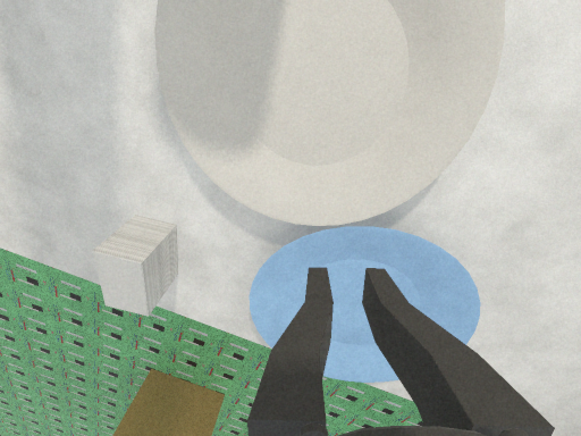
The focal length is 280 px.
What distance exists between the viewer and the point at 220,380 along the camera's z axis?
1.730 metres

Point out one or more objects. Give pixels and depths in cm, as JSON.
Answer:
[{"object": "block", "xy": [137, 263], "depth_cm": 23.4}, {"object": "plate", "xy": [327, 97], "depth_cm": 20.1}]

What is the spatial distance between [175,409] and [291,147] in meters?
1.959

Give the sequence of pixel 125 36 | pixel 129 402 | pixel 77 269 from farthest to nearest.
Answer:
pixel 129 402
pixel 77 269
pixel 125 36

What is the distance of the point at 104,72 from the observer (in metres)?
0.218

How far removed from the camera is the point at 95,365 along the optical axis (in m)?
1.852

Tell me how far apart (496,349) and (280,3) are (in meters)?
0.385

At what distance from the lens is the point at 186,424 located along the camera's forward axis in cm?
161.3

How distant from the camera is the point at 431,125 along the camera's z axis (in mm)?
192

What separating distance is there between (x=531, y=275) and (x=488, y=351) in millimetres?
112

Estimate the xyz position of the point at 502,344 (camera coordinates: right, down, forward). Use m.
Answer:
(0.228, 0.136, 0.306)

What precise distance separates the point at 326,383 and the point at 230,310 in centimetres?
150.5

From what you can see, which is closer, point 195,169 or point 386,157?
point 386,157

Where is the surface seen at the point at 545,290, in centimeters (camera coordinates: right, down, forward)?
(23.6, 6.7, 26.3)

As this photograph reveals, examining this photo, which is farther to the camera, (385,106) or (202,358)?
(202,358)

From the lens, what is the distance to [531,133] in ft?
0.650

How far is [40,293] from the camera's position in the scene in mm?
1533

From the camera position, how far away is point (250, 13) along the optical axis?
0.598ft
